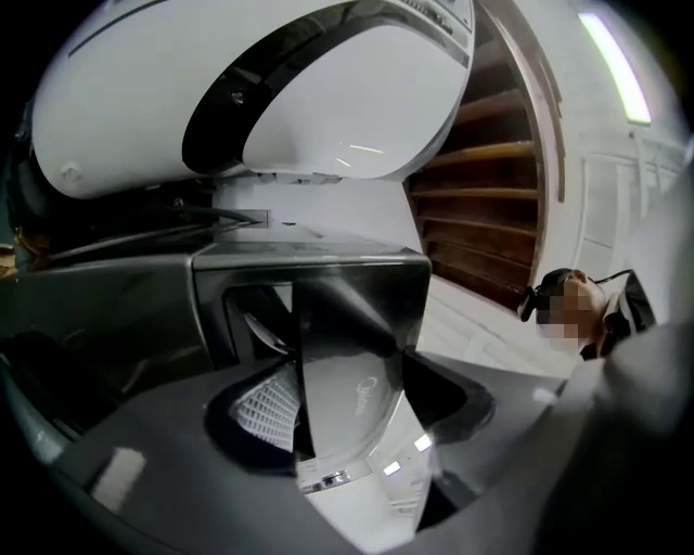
Distance, the spot at (x=478, y=279) to the spot at (x=403, y=412), in metres?
=> Roughly 2.8 metres.
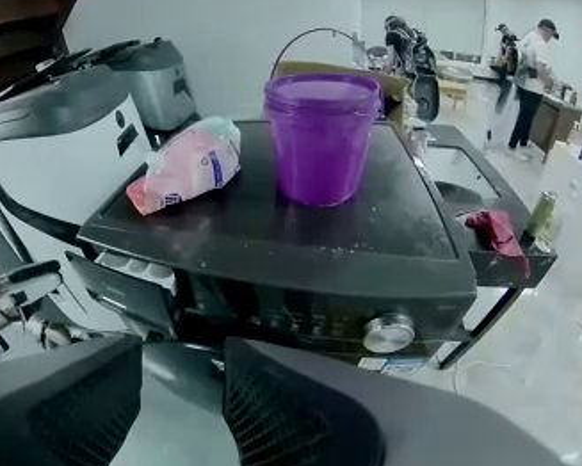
Distance, the drawer at (x=118, y=271) to the washer at (x=326, y=230), in metres?
=> Roughly 0.3 metres.
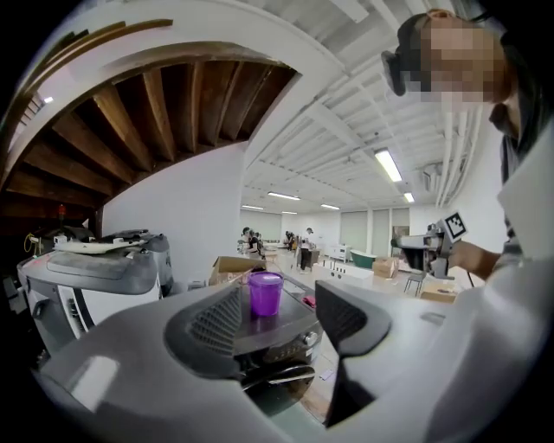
Distance, the spot at (x=280, y=335) to the purple cup at (x=265, y=293), in metres?
=> Roughly 0.2 metres.
